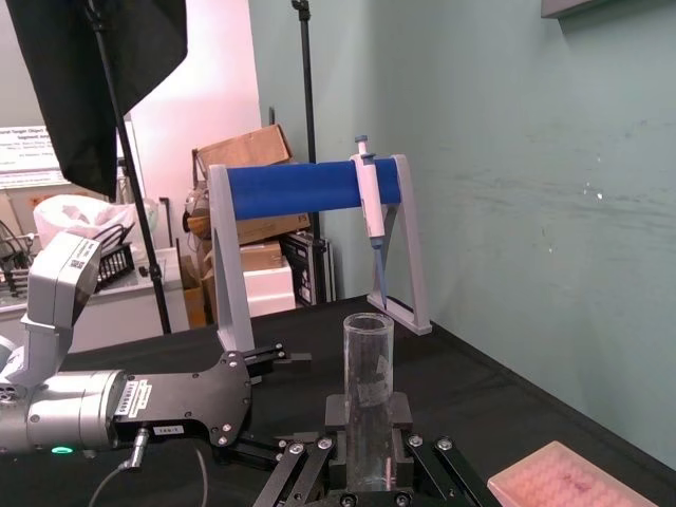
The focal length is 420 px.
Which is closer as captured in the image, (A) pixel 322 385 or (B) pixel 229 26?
(A) pixel 322 385

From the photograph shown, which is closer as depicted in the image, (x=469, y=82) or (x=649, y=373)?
(x=649, y=373)

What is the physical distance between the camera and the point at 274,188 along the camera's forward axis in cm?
55.6

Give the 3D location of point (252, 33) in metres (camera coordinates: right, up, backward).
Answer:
(-0.509, 1.298, -2.360)

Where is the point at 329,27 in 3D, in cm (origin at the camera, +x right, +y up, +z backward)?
(-4.7, 83.6, -148.6)

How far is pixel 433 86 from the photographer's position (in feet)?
3.362

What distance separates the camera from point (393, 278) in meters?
1.353

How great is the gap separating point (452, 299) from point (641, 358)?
0.479m

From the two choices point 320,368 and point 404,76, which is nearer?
point 320,368

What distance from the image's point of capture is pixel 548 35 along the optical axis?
723 millimetres

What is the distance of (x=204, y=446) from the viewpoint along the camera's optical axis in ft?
1.443

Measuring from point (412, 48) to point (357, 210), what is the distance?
597 mm

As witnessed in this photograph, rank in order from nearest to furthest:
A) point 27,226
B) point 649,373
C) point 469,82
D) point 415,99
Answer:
point 649,373 → point 469,82 → point 415,99 → point 27,226

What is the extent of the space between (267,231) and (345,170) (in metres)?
1.250

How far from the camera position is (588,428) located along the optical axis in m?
0.439

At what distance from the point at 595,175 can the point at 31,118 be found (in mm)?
2695

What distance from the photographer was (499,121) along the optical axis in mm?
856

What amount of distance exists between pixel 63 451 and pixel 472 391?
1.371 feet

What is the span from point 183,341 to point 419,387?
0.380m

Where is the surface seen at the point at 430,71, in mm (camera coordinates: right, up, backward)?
(218, 468, -1024)

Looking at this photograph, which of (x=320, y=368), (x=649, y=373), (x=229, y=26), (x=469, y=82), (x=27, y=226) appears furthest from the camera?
(x=229, y=26)

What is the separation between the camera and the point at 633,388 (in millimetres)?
694

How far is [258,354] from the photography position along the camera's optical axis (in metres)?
0.366
